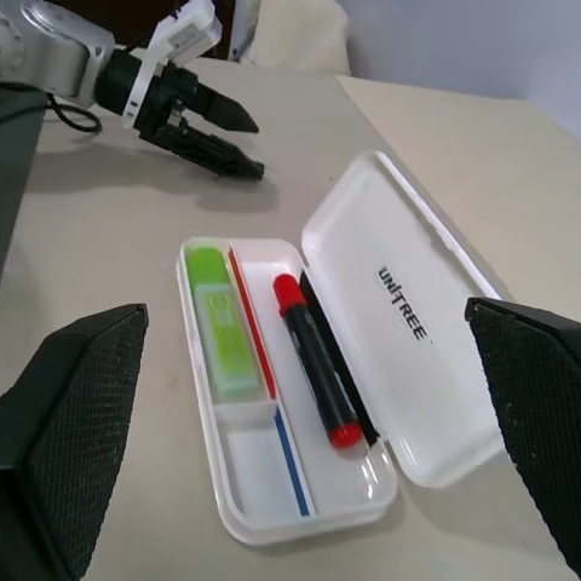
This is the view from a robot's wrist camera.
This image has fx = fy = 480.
sensor-to-red marker near x=339, y=418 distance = 23.9 cm.
the green marker near x=231, y=363_width = 2.4 cm.
range to the green marker near x=231, y=363 = 26.2 cm.
